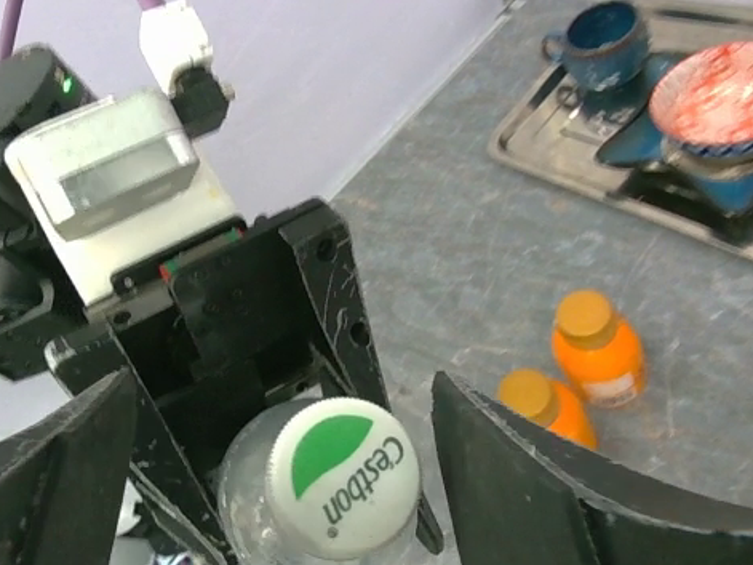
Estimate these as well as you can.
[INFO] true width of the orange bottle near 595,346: 59 millimeters
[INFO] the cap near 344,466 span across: 31 millimeters
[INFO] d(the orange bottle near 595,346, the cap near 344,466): 394 millimeters
